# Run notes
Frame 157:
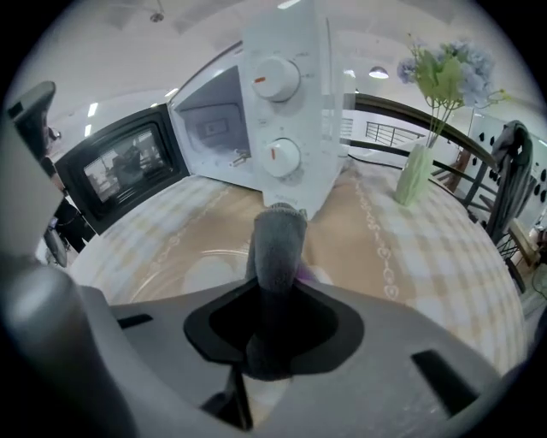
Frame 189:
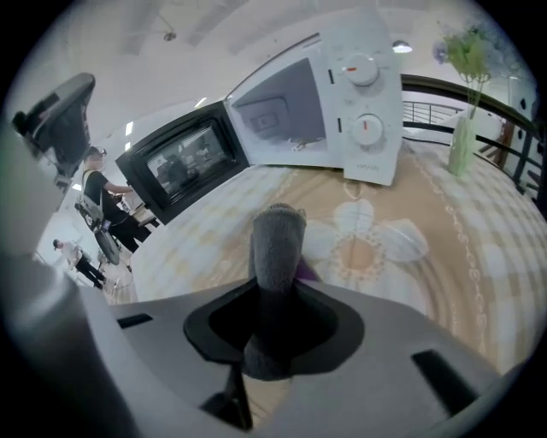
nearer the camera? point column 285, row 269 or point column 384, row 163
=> point column 285, row 269
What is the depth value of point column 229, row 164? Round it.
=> 0.40m
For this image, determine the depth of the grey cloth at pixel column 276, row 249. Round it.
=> 0.08m
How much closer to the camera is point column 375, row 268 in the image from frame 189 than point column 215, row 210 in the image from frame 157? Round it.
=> 0.13m
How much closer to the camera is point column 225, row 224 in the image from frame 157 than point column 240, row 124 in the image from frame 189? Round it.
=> 0.16m
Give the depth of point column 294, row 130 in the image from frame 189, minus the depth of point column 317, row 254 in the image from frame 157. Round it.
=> 0.34m
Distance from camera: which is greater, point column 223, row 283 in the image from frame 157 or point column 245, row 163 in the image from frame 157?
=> point column 245, row 163 in the image from frame 157
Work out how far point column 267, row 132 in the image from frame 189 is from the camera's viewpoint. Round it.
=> 0.45m
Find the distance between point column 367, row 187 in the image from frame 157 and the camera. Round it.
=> 0.25m
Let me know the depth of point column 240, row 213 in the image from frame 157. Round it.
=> 0.22m
